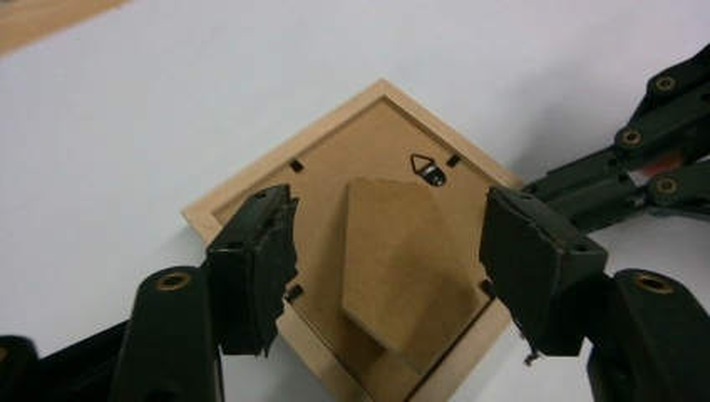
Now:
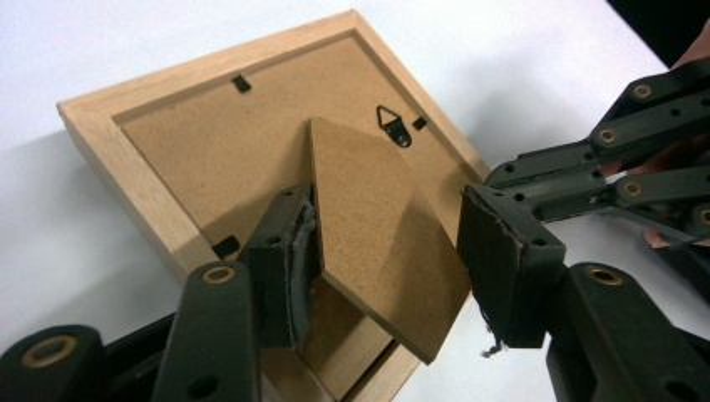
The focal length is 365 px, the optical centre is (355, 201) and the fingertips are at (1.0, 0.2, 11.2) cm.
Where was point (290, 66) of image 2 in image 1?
[333, 141]
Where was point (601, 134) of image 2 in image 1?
[625, 137]
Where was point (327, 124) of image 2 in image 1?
[364, 183]
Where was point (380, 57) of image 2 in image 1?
[409, 113]
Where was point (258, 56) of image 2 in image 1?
[306, 141]
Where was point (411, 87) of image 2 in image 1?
[440, 131]
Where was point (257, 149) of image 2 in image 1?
[311, 215]
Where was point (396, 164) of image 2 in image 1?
[424, 206]
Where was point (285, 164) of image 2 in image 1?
[335, 222]
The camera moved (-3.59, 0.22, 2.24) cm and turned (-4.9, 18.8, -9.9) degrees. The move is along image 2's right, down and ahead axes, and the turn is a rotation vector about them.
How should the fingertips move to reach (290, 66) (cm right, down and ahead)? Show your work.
Match in image 1: (333, 141)
Lens distortion: small
With the camera's turn undone = (333, 141) rotated by (4.9, -18.8, 9.9) degrees = (220, 88)
Parallax in x = 220 - 290 = -70 px
Pixels from centre = 220 - 355 = -135 px
Depth = (focal length * move right - pixels from centre * move ahead) / parallax = (365 * (-3.59) - (-135) * 2.24) / (-70) = (-1310.35 - (-302.4)) / (-70) = -1007.95 / (-70) = 14.4 cm
Right of the camera = (x - centre x) * depth / focal length = (290 - 355) * 14.4 / 365 = -2.6 cm
Down from the camera = (y - centre y) * depth / focal length = (66 - 201) * 14.4 / 365 = -5.3 cm
Offset = (right, down, depth) - fingertips = (-2.6, -5.3, 14.4) - (1.0, 0.2, 11.2) = (-3.6, -5.5, 3.2) cm
Between the fingers? no
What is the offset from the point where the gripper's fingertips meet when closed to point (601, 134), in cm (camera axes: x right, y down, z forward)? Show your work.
Match in image 1: (625, 137)
Lens distortion: small
With the camera's turn undone = (625, 137) rotated by (4.9, -18.8, 9.9) degrees = (482, 149)
Parallax in x = 482 - 601 = -119 px
Pixels from centre = 482 - 355 = 127 px
Depth = (focal length * move right - pixels from centre * move ahead) / parallax = (365 * (-3.59) - 127 * 2.24) / (-119) = (-1310.35 - 284.48) / (-119) = -1594.83 / (-119) = 13.4 cm
Right of the camera ≈ 9.2 cm
Down from the camera ≈ -2.5 cm
Offset = (right, down, depth) - fingertips = (9.2, -2.5, 13.4) - (1.0, 0.2, 11.2) = (8.2, -2.7, 2.2) cm
Between the fingers? no
